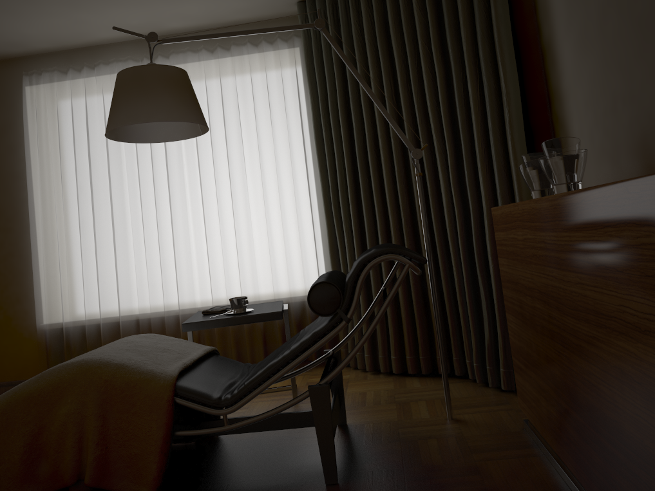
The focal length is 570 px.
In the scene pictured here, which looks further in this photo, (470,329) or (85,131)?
(85,131)

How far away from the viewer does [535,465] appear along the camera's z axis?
202cm

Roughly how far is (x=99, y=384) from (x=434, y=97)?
2.15 meters

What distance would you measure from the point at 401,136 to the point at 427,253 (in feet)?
1.79

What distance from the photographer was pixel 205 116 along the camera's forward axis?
3.97 m

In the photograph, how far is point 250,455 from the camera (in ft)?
7.99

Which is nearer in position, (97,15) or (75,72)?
(97,15)

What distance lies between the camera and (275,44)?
3922 mm

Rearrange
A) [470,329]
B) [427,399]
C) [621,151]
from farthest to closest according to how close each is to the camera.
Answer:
[470,329] > [427,399] > [621,151]

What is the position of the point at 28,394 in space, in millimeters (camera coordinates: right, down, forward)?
(-1104, 545, 2155)

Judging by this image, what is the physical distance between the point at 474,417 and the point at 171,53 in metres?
3.10

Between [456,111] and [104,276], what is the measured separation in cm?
266

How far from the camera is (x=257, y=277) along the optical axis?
12.9ft

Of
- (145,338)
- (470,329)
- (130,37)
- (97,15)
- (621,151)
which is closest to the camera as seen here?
(621,151)

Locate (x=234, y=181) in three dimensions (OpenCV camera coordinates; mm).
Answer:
(-651, -449, 3941)

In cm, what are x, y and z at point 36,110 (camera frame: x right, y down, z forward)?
(-211, -98, 406)

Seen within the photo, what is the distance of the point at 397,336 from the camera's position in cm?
341

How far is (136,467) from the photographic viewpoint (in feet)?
6.92

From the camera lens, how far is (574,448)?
5.52 ft

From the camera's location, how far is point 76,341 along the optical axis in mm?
4055

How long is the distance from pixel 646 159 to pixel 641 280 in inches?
39.0

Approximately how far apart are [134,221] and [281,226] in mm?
1049
